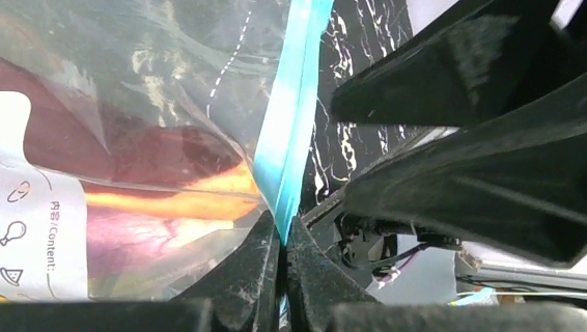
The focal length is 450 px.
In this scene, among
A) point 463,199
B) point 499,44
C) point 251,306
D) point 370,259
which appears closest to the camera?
point 251,306

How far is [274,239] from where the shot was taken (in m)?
0.11

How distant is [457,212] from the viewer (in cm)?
15.2

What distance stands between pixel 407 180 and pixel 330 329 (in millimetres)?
114

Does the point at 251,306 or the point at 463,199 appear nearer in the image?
the point at 251,306

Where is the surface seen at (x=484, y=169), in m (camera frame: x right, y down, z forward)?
(0.060, 0.001, 0.141)

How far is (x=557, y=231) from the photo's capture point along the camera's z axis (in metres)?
0.15

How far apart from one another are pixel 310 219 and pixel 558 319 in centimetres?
48.2

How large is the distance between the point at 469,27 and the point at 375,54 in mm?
502

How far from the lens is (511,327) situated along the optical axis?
3.3cm

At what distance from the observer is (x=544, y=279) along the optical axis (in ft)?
2.59

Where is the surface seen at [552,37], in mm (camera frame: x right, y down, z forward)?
(97, -48, 168)

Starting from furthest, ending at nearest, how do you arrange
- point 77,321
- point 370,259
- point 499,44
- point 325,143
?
point 370,259 > point 325,143 > point 499,44 > point 77,321

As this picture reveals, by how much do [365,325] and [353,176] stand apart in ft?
1.84

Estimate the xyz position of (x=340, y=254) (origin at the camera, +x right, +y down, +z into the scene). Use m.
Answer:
(0.059, 0.111, 0.563)

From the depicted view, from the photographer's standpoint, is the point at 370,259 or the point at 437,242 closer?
the point at 437,242

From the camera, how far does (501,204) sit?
148mm

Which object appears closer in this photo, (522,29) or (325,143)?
(522,29)

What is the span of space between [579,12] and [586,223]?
0.07 metres

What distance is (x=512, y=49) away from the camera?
0.17 metres

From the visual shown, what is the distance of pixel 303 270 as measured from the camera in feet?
0.30

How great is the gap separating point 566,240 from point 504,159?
0.04m

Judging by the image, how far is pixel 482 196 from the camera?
147 millimetres
